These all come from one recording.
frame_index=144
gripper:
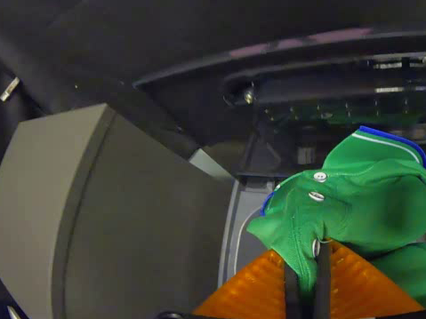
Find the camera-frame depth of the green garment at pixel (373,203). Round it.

approx. 0.13 meters

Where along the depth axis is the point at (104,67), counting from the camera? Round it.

approx. 0.86 meters

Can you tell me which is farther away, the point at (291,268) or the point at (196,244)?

the point at (196,244)

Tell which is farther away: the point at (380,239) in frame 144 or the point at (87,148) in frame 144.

the point at (87,148) in frame 144

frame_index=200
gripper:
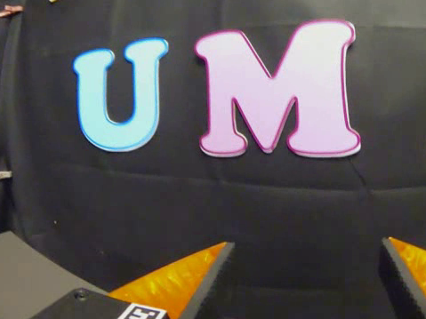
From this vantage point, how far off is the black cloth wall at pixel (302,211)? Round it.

approx. 0.59 meters

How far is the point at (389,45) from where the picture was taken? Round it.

approx. 0.45 meters

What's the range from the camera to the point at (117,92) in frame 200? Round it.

approx. 0.73 meters

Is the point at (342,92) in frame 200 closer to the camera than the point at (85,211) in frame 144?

no

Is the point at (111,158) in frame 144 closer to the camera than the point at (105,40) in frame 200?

yes

